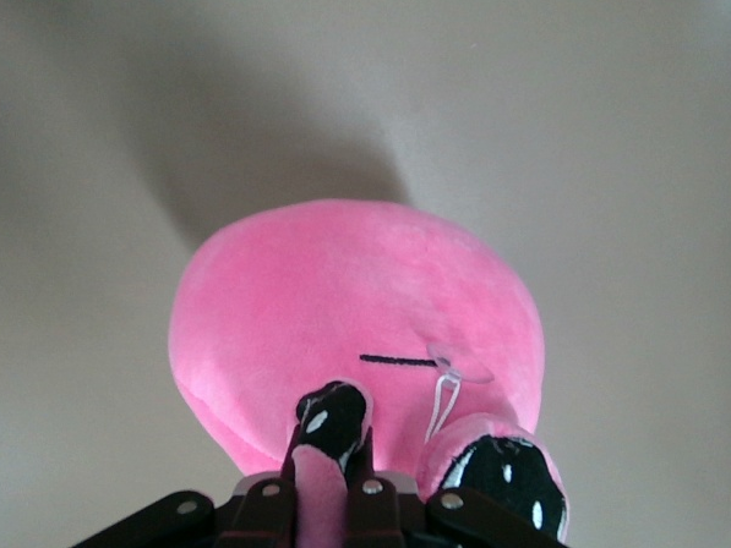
Tell which is farther away: the toy at pixel (350, 301) or point (490, 213).
Answer:
Point (490, 213)
Tell which is farther away: point (569, 283) or point (269, 72).
Answer:
Point (569, 283)
Tell which is farther away: point (701, 277) or point (364, 253).
Answer:
Point (701, 277)
